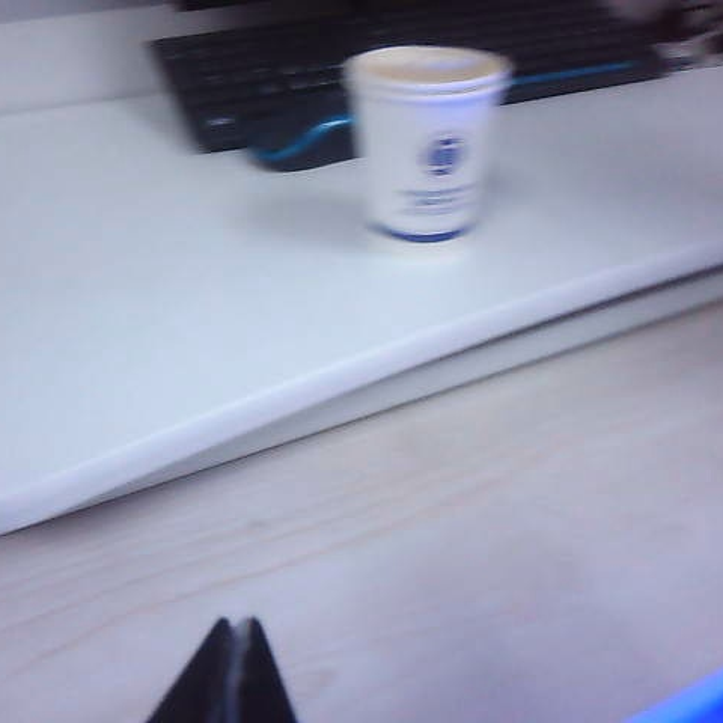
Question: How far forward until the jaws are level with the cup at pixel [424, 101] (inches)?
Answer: 9.9 in

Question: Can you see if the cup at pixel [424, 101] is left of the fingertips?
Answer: no

